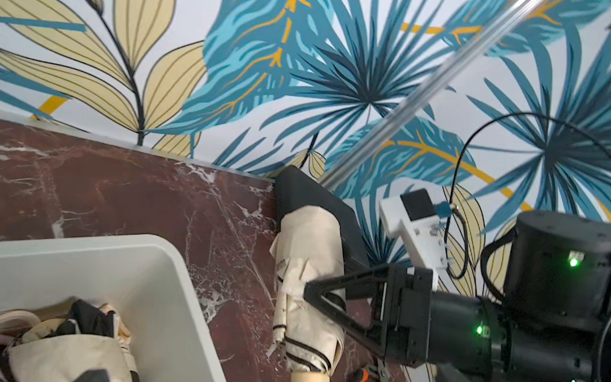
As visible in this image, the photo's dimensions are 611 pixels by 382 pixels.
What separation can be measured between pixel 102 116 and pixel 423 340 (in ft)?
1.73

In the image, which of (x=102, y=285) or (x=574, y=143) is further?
(x=574, y=143)

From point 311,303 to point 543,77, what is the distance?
69.1 centimetres

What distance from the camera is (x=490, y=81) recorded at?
0.79 m

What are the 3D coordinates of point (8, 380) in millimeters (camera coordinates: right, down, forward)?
(-225, 135, 237)

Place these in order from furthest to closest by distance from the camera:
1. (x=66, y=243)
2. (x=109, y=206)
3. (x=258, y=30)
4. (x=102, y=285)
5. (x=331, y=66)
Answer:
1. (x=331, y=66)
2. (x=258, y=30)
3. (x=109, y=206)
4. (x=102, y=285)
5. (x=66, y=243)

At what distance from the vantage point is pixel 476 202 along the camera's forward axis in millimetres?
772

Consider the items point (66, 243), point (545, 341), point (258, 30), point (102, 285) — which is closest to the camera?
point (66, 243)

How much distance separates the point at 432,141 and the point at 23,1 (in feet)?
2.60

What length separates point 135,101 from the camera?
52.6 cm

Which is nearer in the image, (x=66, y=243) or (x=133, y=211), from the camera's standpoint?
(x=66, y=243)

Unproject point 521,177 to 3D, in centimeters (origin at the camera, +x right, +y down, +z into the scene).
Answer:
(41.7, -2.6, 72.9)

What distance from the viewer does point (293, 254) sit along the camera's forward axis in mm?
330

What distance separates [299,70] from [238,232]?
0.31m

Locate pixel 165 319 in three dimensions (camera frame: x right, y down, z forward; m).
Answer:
(-0.129, 0.110, 0.303)

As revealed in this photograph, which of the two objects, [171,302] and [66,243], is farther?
[171,302]

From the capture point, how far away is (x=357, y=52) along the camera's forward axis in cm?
68.1

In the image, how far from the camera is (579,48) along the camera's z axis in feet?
2.31

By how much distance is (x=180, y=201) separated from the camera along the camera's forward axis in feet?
1.84

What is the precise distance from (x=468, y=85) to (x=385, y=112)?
18.3 centimetres

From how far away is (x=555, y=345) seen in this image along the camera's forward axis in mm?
263

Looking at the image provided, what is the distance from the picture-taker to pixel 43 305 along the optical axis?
0.27m

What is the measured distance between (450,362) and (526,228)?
10.9 centimetres
